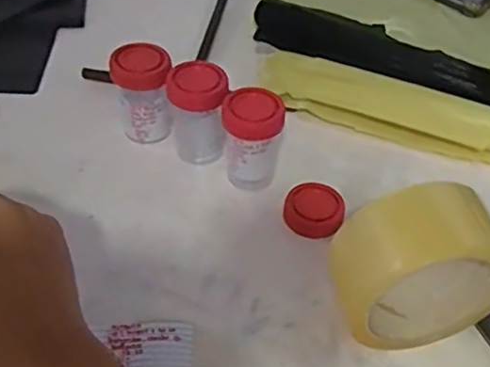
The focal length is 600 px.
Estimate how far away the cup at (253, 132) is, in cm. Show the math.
Opposite edges: (253, 86), (253, 190)
Physical size ≈ 7.6 cm
Apparent size = 190 - 86 = 104 px
Depth = focal length × physical size / apparent size = 600 × 7.6 / 104 = 43.8 cm
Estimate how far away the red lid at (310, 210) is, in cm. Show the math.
Opposite edges: (282, 210), (345, 210)
Physical size ≈ 4.5 cm
Apparent size = 345 - 282 = 63 px
Depth = focal length × physical size / apparent size = 600 × 4.5 / 63 = 42.9 cm
